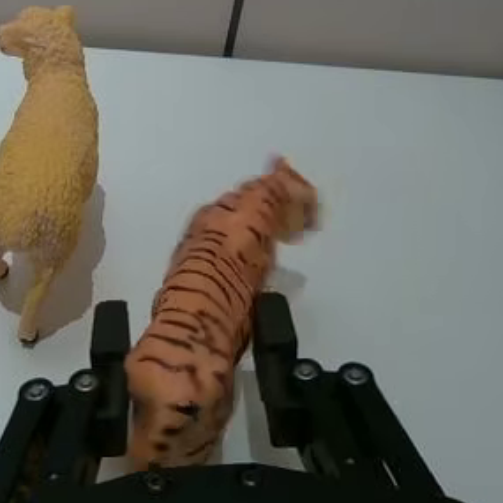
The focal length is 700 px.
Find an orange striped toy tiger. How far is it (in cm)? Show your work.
Position in the image: (182, 360)
Endpoints: (160, 292), (249, 331)
Apparent span = √((249 - 160)² + (331 - 292)²) = 97 px
Actual span ≈ 2.3 cm
Distance from the camera = focal length × actual span / apparent span = 700 × 2.3 / 97 = 16.6 cm
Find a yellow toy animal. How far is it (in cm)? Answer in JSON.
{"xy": [41, 184], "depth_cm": 17.3}
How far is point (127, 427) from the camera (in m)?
0.152
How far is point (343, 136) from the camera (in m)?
0.301
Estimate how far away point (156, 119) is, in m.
0.290
